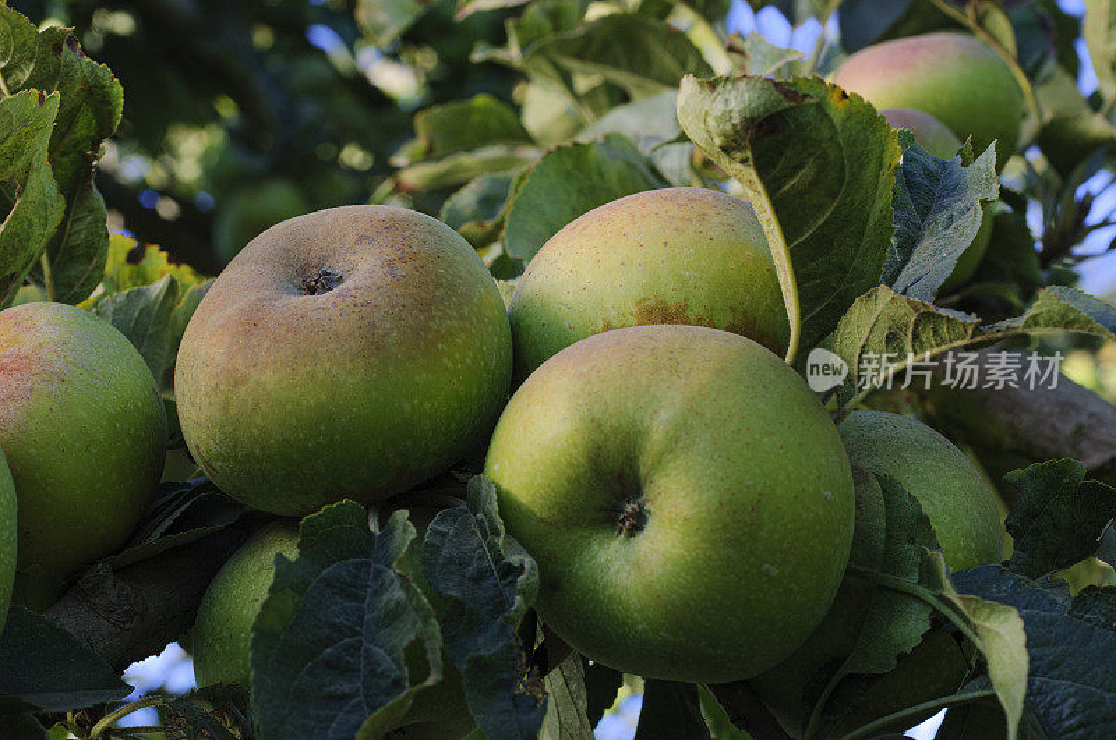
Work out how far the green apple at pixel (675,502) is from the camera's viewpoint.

33.3cm

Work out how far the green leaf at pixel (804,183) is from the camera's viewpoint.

35.5cm

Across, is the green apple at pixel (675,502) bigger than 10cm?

Nope

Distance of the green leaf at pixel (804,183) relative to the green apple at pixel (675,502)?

8.2cm

